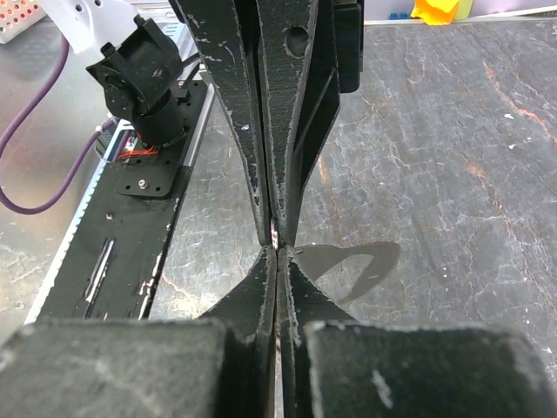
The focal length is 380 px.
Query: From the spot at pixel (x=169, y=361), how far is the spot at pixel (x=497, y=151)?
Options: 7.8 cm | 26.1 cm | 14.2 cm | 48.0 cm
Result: 48.0 cm
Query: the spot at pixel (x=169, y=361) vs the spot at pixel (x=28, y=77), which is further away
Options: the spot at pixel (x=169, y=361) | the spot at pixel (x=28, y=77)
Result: the spot at pixel (x=28, y=77)
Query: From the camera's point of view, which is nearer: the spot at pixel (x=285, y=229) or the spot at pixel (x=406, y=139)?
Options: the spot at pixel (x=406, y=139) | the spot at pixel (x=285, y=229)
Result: the spot at pixel (x=285, y=229)
